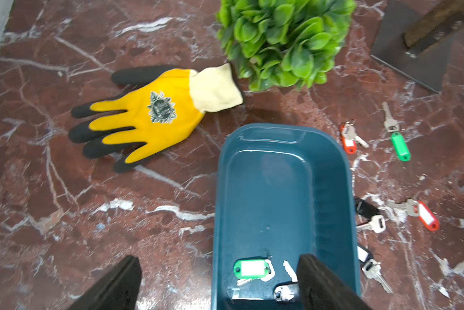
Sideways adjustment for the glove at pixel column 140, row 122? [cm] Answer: left: 10.8 cm
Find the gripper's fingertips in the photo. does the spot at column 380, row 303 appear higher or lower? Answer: lower
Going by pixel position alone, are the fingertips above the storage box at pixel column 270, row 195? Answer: no
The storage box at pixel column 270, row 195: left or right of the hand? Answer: right
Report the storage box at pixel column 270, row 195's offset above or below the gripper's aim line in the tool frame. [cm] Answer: down: 8.4 cm
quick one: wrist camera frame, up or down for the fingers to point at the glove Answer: up
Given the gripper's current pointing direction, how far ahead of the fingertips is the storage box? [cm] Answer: 16.4 cm
